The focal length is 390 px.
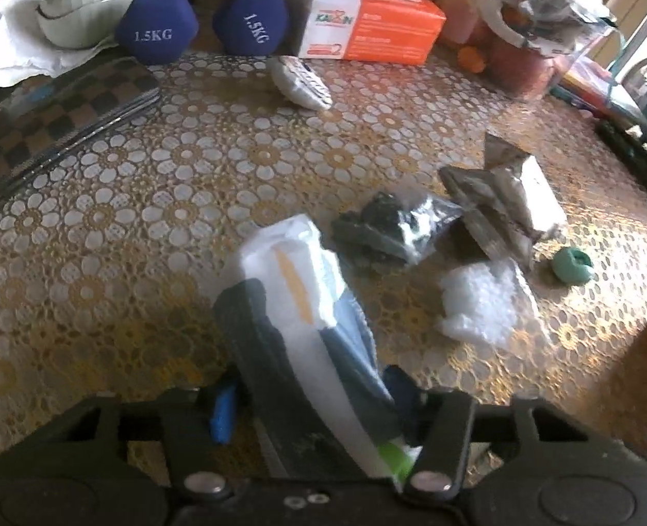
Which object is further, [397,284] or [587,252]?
[587,252]

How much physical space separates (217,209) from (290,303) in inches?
4.41

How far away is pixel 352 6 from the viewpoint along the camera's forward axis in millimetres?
251

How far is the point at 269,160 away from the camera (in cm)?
22.9

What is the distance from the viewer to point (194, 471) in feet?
0.196

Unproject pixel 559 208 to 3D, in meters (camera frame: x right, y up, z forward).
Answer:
(0.156, 0.038, 0.218)

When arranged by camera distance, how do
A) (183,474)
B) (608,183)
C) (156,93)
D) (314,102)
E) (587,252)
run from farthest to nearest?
(608,183)
(587,252)
(314,102)
(156,93)
(183,474)

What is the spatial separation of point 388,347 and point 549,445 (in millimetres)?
125

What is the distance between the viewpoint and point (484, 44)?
0.330m

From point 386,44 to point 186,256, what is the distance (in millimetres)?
249

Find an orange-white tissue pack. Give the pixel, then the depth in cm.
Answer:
(369, 18), 26.5 cm

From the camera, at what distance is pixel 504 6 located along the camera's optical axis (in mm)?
295

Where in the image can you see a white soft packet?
(297, 266)

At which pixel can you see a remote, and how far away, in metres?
[302,83], 0.228 metres

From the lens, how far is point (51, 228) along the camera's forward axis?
6.85 inches

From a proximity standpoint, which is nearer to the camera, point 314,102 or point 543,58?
point 314,102

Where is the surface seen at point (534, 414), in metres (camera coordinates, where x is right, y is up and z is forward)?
(0.053, -0.037, 0.080)

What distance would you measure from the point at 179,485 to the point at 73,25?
329 millimetres

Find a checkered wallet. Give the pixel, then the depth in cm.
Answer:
[55, 127], 17.8 cm

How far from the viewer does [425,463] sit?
6.4cm

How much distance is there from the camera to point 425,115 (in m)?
0.294
